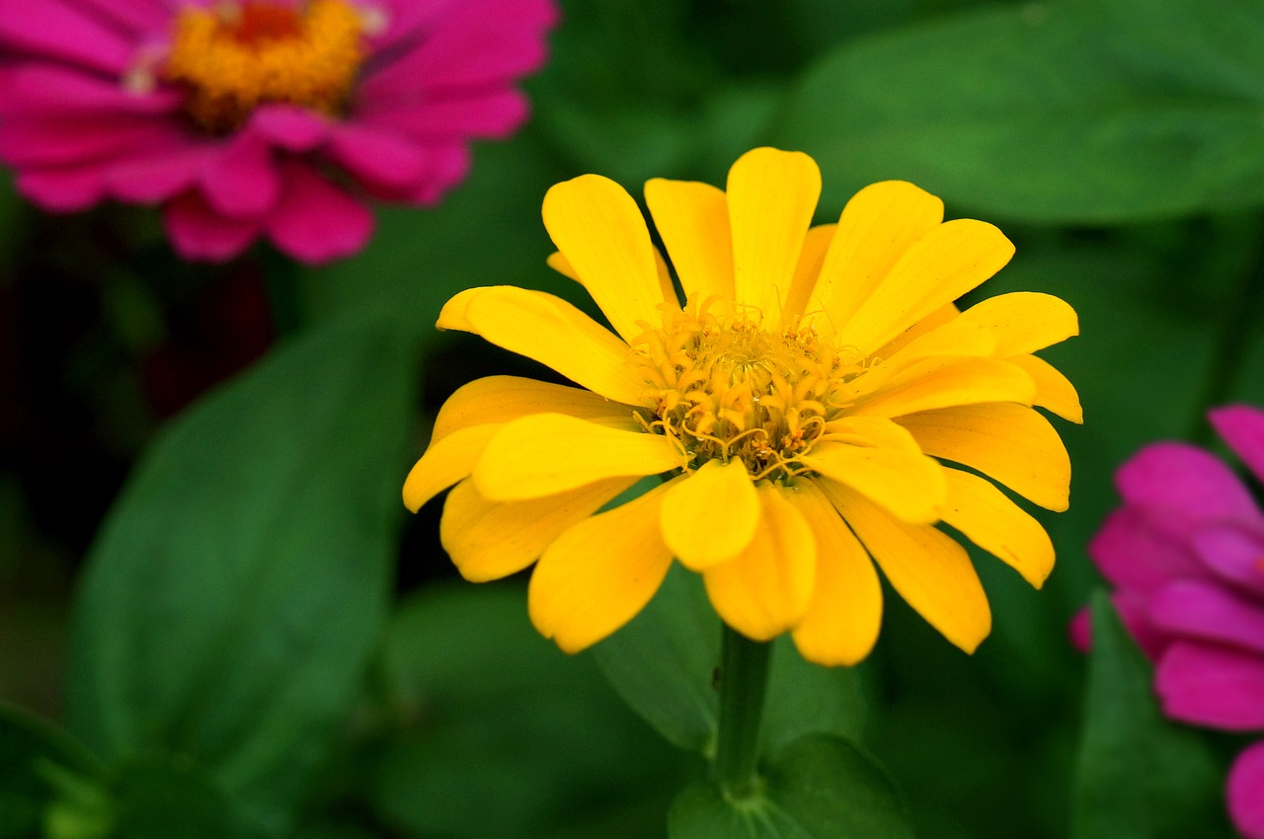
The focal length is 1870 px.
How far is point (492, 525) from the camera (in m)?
0.159
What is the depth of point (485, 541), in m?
0.158
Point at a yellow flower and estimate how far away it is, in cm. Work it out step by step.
Position in the image: (757, 411)
Endpoints: (434, 431), (1075, 396)
Size in the image = sqrt((1075 - 434)**2 + (431 - 396)**2) = 642 px
True size ~ 5.7 cm
Distance from the camera = focal length * true size / size in the image = 1870 * 5.7 / 642 = 16.6 cm
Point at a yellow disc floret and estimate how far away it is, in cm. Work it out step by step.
Position in the image: (744, 388)
Endpoints: (632, 363), (847, 406)
Size in the image = sqrt((847 - 632)**2 + (406 - 363)**2) = 219 px
True size ~ 2.0 cm
Distance from the camera = focal length * true size / size in the image = 1870 * 2.0 / 219 = 17.1 cm
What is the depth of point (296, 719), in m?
0.232
